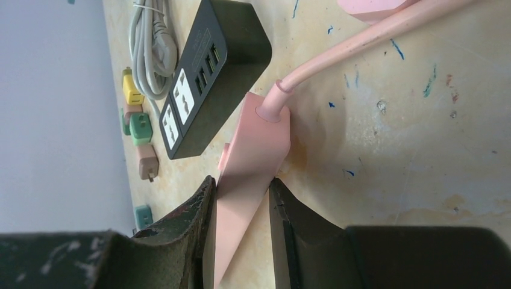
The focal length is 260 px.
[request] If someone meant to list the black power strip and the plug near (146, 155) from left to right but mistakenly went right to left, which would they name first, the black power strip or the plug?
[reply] The black power strip.
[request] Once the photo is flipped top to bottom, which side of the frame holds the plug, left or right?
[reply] Left.
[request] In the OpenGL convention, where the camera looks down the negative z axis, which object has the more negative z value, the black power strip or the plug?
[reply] The plug.
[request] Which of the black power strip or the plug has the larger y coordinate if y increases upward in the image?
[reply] The black power strip.
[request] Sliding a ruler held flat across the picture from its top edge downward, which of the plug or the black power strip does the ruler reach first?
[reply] The black power strip.
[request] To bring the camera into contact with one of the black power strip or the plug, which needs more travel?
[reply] The plug.
